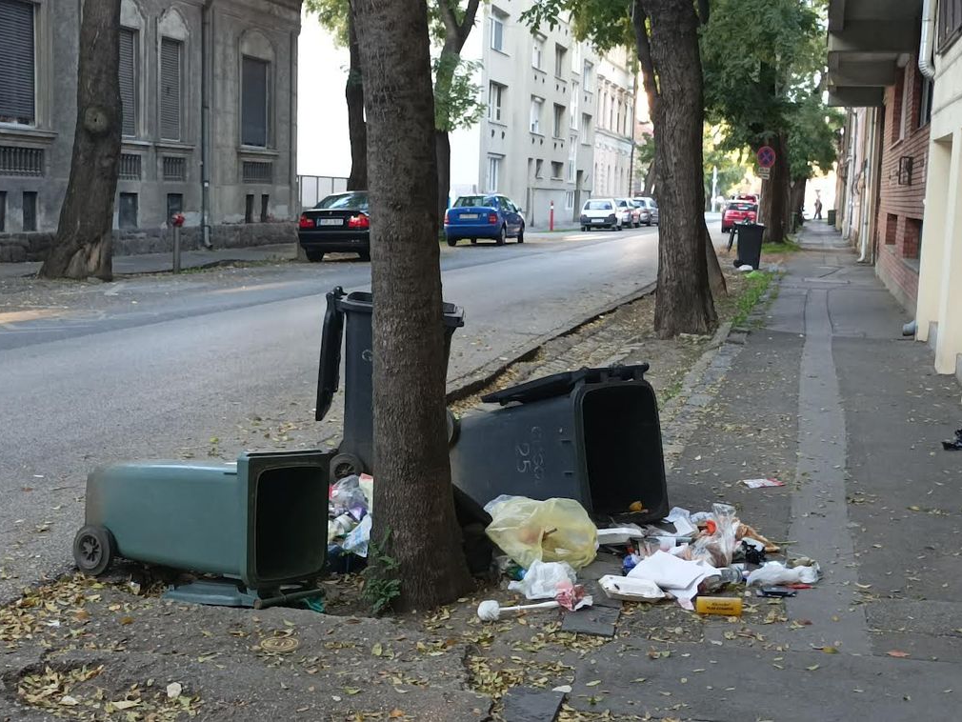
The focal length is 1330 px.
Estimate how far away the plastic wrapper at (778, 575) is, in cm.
581.6
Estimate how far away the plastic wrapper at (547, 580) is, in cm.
555.5
